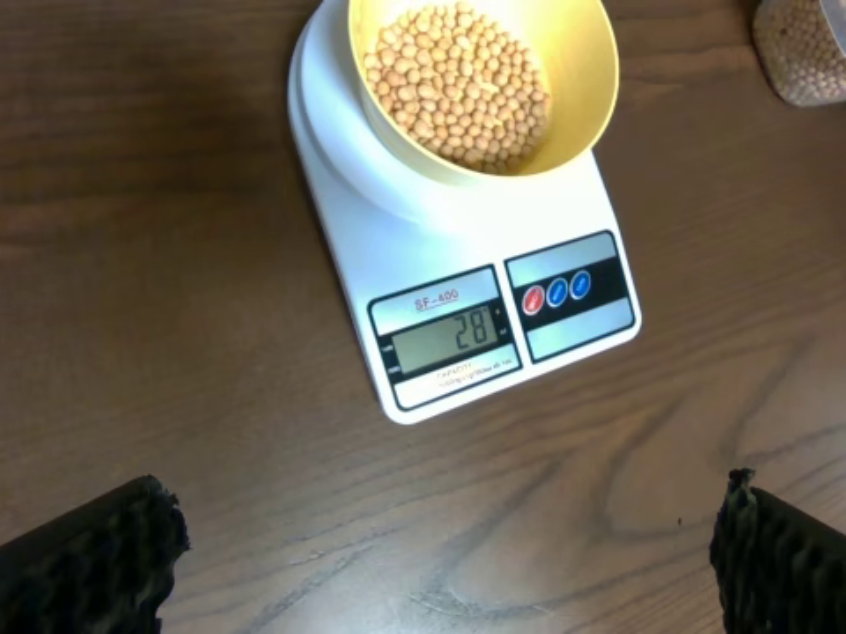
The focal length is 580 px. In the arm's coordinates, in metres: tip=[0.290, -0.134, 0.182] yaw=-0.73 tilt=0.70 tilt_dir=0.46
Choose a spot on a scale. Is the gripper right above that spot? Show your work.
Scale: at (485, 273)
Going straight down, the gripper lands at: (331, 456)
Offset right in the picture ≈ 0.069 m
Offset up in the picture ≈ 0.090 m
Picture right, in the arm's axes = (cos(yaw), sin(yaw)) = (cos(-0.73), sin(-0.73)) = (0.745, -0.667)
Picture up, in the arm's axes = (-sin(yaw), cos(yaw)) = (0.667, 0.745)
Move = offset right × picture right + offset up × picture up = 0.069 × (0.745, -0.667) + 0.090 × (0.667, 0.745) = (0.111, 0.021) m
Target = tip + move = (0.290, -0.134) + (0.111, 0.021) = (0.401, -0.113) m
Distance to move = √(0.111² + 0.021²) = 0.113 m
Lined up (within 0.02 m)? 0.113 ≥ 0.02, so no
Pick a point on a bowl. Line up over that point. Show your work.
Bowl: at (563, 27)
Going straight down, the gripper lands at: (331, 456)
Offset right in the picture ≈ 0.090 m
Offset up in the picture ≈ 0.200 m
Picture right, in the arm's axes = (cos(yaw), sin(yaw)) = (cos(-0.73), sin(-0.73)) = (0.745, -0.667)
Picture up, in the arm's axes = (-sin(yaw), cos(yaw)) = (0.667, 0.745)
Move = offset right × picture right + offset up × picture up = 0.090 × (0.745, -0.667) + 0.200 × (0.667, 0.745) = (0.200, 0.089) m
Target = tip + move = (0.290, -0.134) + (0.200, 0.089) = (0.490, -0.045) m
Distance to move = √(0.200² + 0.089²) = 0.219 m
Lined up to begin with (within 0.02 m)? 0.219 ≥ 0.02, so no
